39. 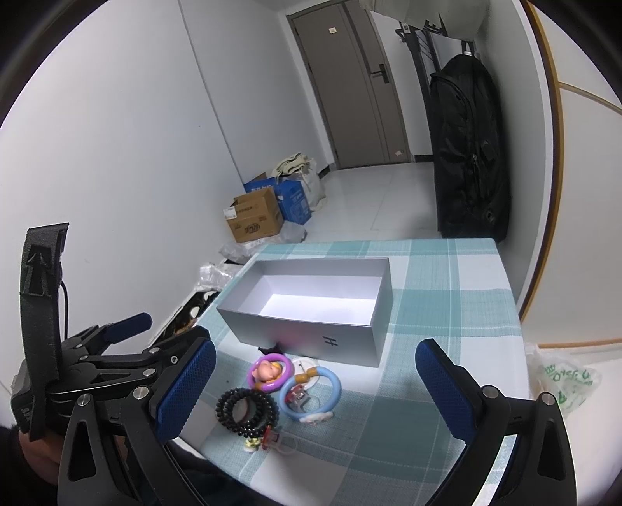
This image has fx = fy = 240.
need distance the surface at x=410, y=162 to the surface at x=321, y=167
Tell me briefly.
Around 0.96 m, point to point.

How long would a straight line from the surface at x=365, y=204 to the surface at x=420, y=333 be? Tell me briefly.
I get 1.48 m.

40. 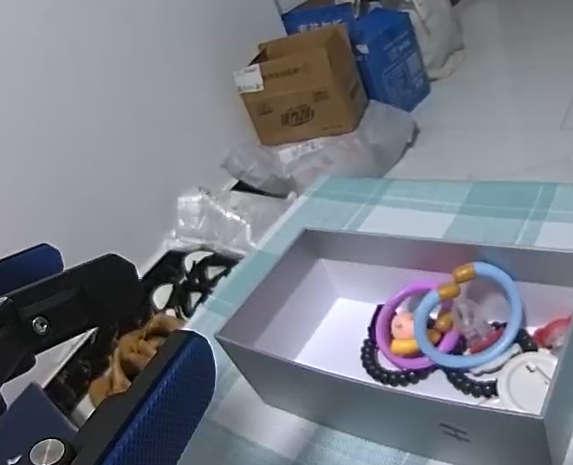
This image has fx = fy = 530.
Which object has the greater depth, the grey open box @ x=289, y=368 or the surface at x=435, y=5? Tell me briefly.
It's the surface at x=435, y=5.

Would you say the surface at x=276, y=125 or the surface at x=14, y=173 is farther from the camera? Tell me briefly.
The surface at x=276, y=125 is farther.

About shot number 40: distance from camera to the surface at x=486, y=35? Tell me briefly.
1.80 m, roughly.

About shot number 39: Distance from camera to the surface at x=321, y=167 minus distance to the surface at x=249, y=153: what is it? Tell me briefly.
Close to 0.97 m.

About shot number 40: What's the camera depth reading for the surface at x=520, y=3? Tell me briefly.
The surface at x=520, y=3 sits about 1.98 m away.

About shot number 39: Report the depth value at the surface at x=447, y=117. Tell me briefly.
I'd estimate 0.33 m.

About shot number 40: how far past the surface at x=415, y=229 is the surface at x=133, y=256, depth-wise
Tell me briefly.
0.83 m farther.

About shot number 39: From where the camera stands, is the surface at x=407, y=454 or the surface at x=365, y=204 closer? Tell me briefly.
That would be the surface at x=407, y=454.

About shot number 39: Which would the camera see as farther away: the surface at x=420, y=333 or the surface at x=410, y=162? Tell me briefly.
The more distant is the surface at x=410, y=162.

